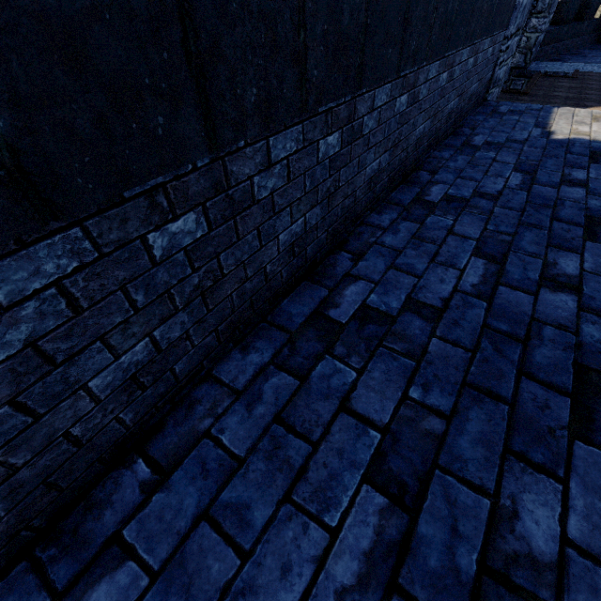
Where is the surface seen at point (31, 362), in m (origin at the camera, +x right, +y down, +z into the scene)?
(-0.94, 0.22, 1.05)

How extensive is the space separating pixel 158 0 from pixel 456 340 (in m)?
2.19

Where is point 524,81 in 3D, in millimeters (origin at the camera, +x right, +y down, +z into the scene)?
(8600, -8420, 11539)

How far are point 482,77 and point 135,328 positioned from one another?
7050 millimetres

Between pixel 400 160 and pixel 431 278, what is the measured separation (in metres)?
1.76

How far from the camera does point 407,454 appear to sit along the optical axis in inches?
60.1

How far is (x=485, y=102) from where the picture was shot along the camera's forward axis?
6285mm

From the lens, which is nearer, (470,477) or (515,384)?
(470,477)

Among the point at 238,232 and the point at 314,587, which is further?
the point at 238,232

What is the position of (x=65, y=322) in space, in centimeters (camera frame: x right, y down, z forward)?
(-86, 8, 109)

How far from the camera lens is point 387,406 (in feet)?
5.58

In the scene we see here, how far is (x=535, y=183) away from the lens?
364 cm

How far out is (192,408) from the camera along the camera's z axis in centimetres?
174

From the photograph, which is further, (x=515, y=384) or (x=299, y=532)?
(x=515, y=384)

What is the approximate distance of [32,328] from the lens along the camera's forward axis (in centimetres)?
101

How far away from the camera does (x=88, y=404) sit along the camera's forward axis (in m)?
1.31

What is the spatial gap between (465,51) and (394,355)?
14.4ft

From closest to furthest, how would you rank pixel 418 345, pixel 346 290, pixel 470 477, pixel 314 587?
pixel 314 587 < pixel 470 477 < pixel 418 345 < pixel 346 290

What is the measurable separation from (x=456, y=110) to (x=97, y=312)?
5768 mm

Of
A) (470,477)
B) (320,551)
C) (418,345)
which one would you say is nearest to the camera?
(320,551)

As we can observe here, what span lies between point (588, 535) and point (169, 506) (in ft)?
5.99

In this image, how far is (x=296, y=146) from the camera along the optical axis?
5.91 feet

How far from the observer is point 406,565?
1221mm
